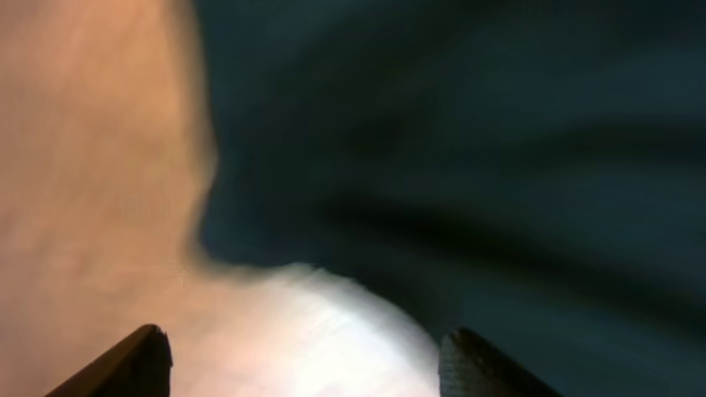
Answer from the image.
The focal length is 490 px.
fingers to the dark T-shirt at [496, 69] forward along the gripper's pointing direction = 10cm
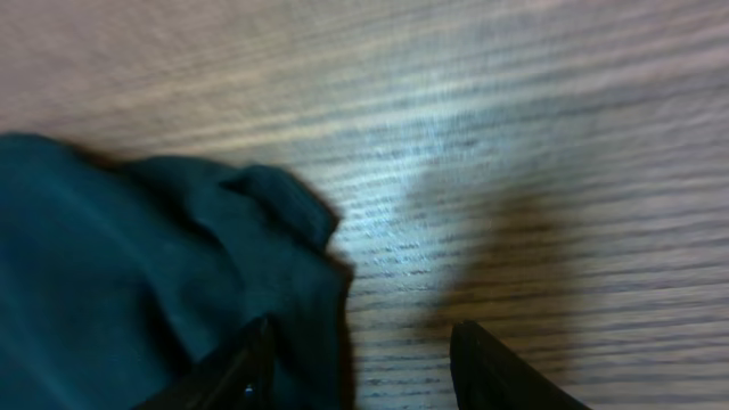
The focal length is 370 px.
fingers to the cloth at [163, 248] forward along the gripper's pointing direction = 3cm
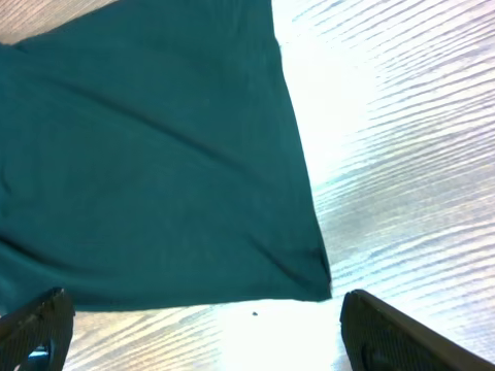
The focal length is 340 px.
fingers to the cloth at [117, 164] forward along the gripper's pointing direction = 36cm
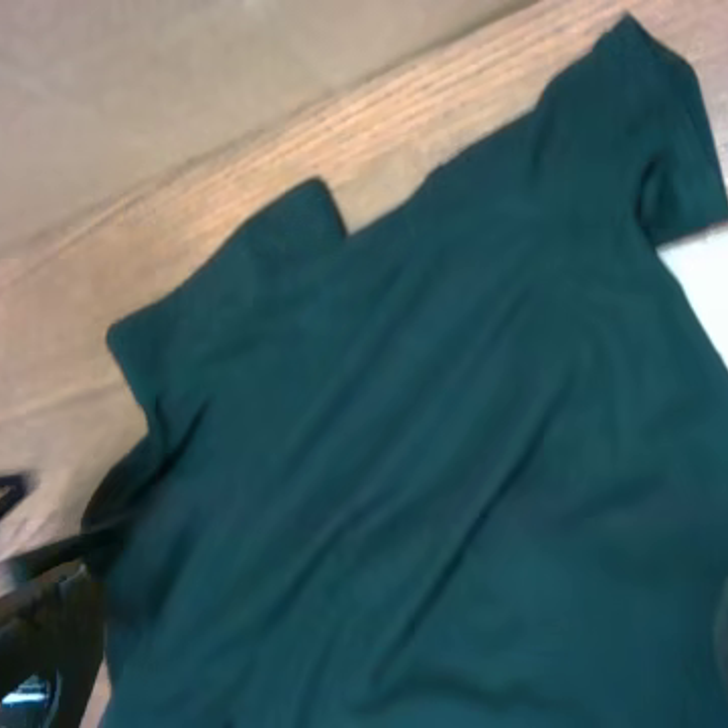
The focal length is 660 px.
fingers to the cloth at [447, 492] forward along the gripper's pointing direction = 25cm
